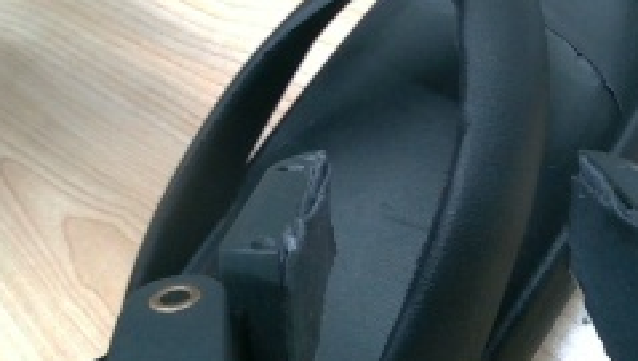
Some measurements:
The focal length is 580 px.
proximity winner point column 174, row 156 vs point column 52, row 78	point column 174, row 156
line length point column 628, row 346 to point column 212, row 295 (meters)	0.055
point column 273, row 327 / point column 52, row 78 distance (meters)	0.265
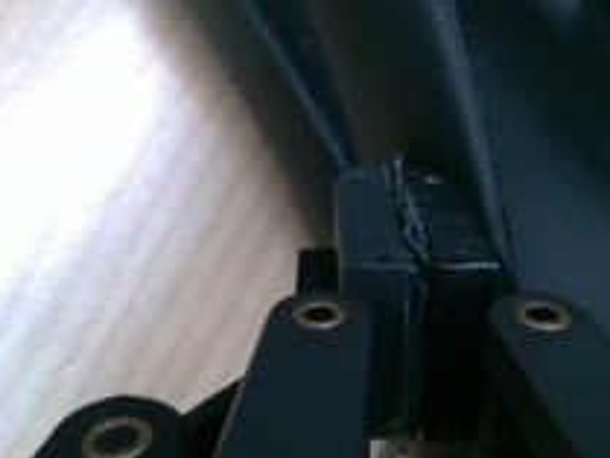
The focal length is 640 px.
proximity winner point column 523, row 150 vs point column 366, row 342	point column 366, row 342
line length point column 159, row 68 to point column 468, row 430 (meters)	0.099
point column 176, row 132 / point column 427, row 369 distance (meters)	0.079
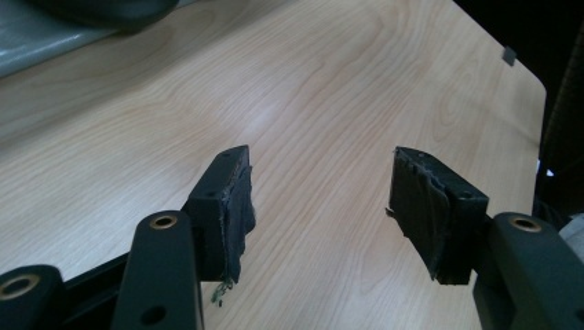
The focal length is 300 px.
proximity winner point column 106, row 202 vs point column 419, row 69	point column 106, row 202
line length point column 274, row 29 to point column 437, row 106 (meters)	0.188
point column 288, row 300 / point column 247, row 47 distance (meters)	0.192
